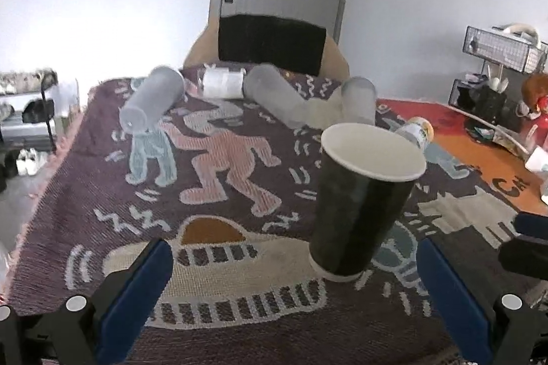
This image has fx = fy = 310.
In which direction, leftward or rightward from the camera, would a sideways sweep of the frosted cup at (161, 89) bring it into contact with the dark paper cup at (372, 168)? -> Rightward.
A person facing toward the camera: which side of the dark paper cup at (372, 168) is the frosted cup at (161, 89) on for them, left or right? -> Right.
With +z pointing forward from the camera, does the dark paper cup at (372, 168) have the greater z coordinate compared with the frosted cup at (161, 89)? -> No.
